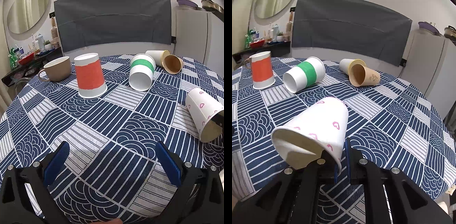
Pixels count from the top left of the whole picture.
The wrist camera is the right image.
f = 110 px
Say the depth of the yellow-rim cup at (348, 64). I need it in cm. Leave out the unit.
32.3
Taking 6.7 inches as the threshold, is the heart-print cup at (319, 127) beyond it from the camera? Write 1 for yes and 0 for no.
0
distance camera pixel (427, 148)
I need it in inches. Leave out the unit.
6.9
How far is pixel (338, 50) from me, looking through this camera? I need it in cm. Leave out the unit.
90.2
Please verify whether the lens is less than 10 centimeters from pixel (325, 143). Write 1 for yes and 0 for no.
1
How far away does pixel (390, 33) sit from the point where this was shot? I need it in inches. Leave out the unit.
29.4
